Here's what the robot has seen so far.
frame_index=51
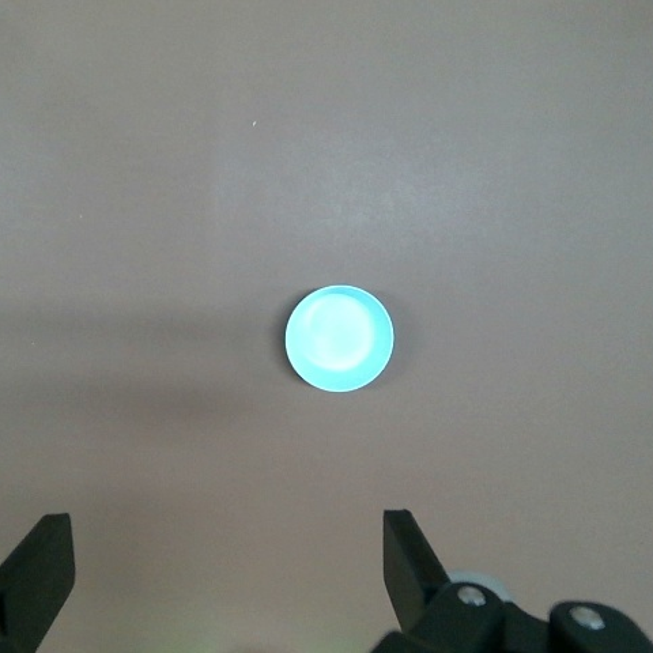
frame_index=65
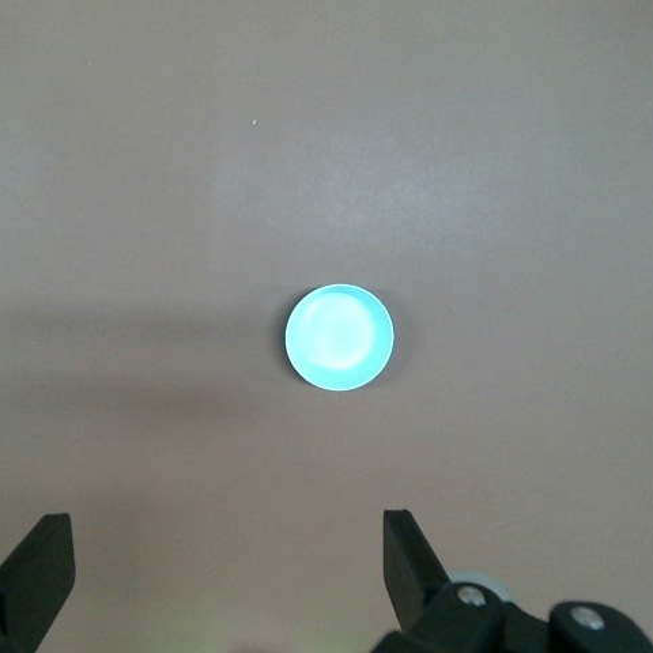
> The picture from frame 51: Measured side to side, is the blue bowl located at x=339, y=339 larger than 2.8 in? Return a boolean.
True
